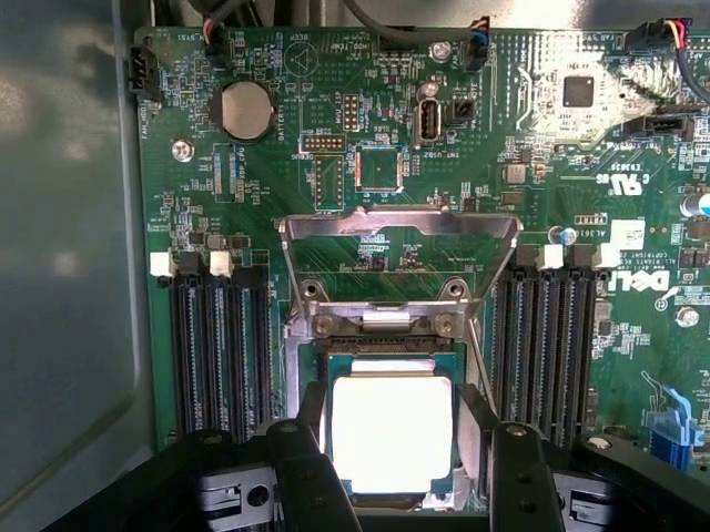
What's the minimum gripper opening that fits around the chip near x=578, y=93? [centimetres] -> 1.1
